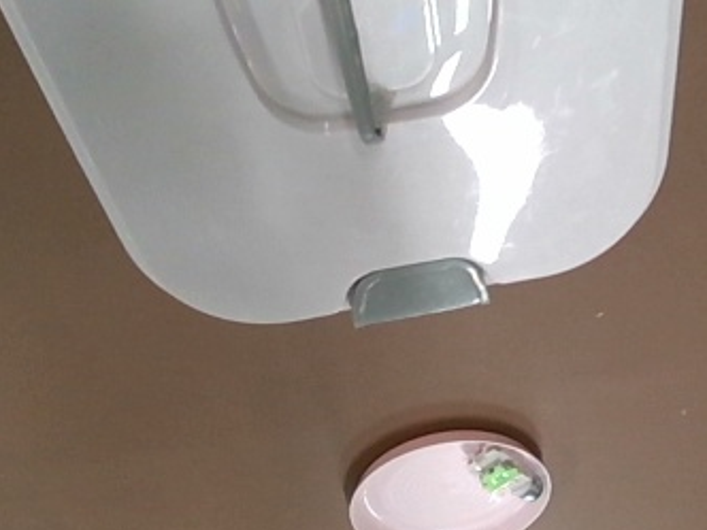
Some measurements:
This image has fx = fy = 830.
**Does the white lid seen at <535, 15> fall at a range of less than 30 in from the camera?**
yes

**Does the spot at pixel <73, 81> fall at a range of less than 20 in from the camera?**
yes

**Does the spot at pixel <386, 313> fall at a range of less than 30 in from the camera?**
yes

**Does the spot at pixel <237, 113> fall at a range of less than 20 in from the camera?**
yes

